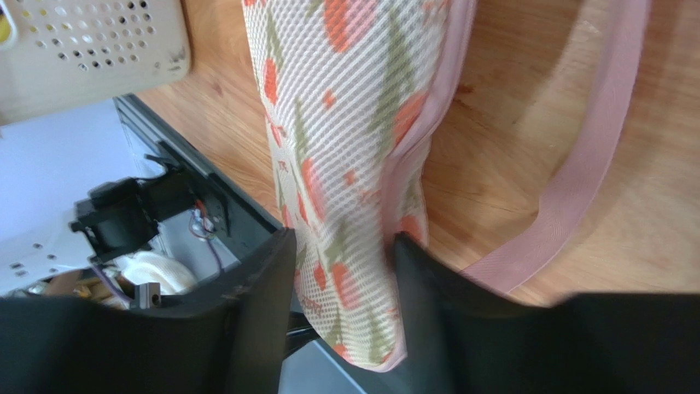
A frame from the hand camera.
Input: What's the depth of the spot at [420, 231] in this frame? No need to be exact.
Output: The depth is 6 inches.
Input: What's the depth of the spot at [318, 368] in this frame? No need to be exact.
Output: The depth is 18 inches.
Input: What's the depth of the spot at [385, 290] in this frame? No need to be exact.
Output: The depth is 6 inches.
